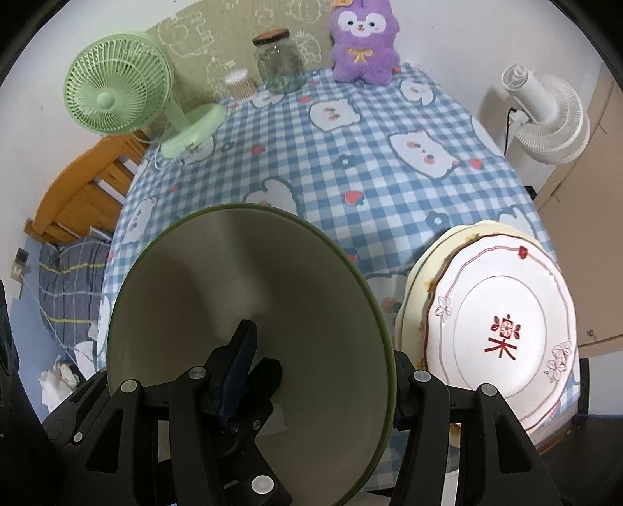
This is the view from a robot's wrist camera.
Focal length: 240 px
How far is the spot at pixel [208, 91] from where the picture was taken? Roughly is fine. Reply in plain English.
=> That's 0.42 m.
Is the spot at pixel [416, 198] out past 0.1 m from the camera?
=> yes
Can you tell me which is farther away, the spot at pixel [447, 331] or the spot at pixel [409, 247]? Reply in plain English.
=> I'd go with the spot at pixel [409, 247].
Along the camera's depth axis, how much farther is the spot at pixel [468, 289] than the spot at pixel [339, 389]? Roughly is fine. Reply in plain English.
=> Roughly 0.09 m.
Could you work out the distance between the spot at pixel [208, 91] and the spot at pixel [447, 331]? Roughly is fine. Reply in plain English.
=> Looks like 0.65 m.
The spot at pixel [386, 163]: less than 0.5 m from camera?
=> yes
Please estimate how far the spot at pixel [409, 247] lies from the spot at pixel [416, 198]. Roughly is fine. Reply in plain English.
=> 0.07 m
